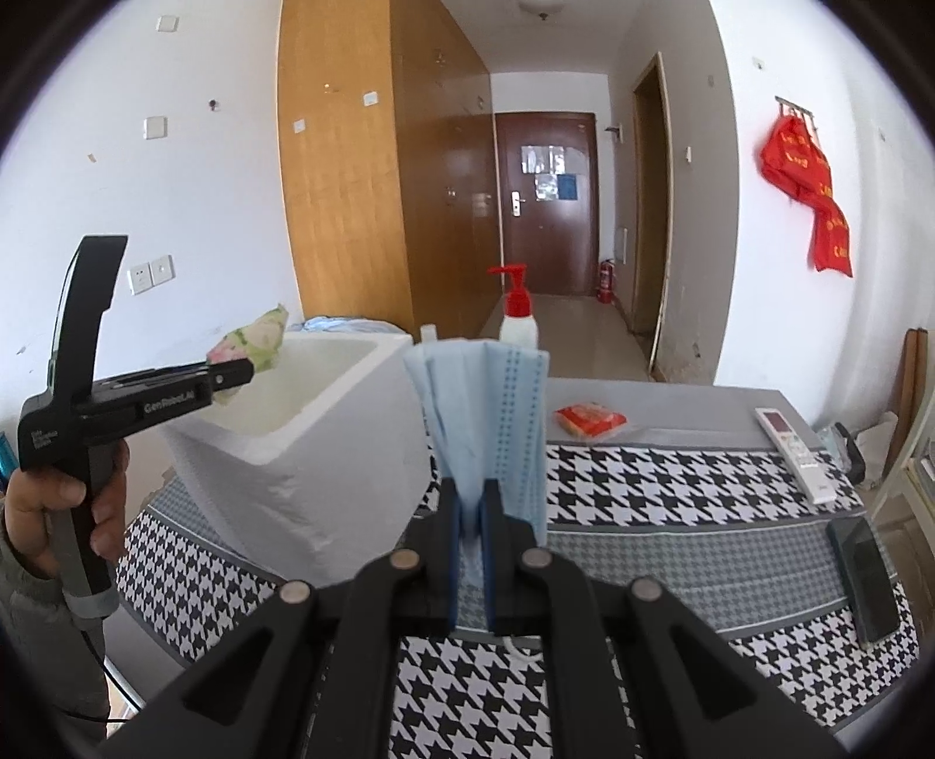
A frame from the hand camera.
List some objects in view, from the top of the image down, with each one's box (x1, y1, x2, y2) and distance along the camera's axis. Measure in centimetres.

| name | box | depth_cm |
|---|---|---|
| wooden wardrobe | [278, 0, 500, 337] | 105.8 |
| brown door | [632, 60, 669, 358] | 182.6 |
| brown door | [496, 113, 598, 295] | 300.1 |
| red fire extinguisher | [597, 260, 614, 304] | 336.5 |
| white pump bottle | [489, 264, 539, 350] | 35.3 |
| white foam box | [160, 333, 431, 587] | 18.9 |
| red snack packet | [556, 403, 627, 441] | 40.3 |

